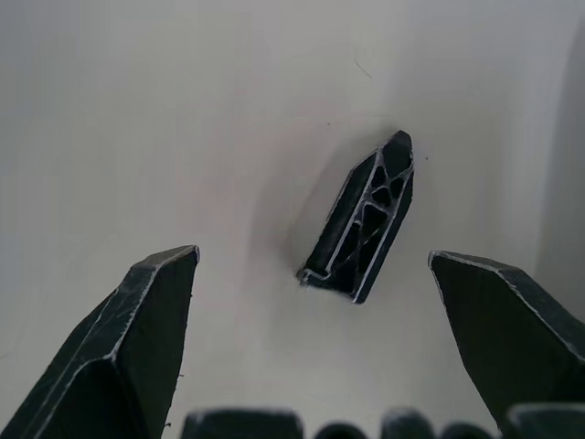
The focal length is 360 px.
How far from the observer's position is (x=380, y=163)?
0.145 m

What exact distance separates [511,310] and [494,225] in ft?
0.281

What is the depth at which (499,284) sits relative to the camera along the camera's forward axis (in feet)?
0.240

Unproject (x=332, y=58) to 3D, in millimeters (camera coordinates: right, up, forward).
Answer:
(17, 70, 154)

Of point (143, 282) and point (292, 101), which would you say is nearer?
point (143, 282)

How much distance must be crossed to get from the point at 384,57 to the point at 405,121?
0.030 meters

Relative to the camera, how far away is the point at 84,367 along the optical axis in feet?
0.181

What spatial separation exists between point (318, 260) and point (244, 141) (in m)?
0.059

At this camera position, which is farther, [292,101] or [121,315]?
[292,101]

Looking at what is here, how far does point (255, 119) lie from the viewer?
0.153 metres

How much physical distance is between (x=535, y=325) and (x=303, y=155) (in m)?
0.105

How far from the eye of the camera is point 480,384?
8.1cm

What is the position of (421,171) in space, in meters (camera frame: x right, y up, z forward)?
(0.053, 0.020, 0.147)

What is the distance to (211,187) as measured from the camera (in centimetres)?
15.1

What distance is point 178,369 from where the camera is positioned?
0.082m

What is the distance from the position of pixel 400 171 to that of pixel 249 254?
0.233 feet

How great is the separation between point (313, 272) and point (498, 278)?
7.4cm

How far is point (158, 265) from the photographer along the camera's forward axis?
0.245 feet

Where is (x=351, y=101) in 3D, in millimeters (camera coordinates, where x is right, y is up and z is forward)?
(25, 50, 152)

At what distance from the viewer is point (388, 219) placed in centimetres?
14.3
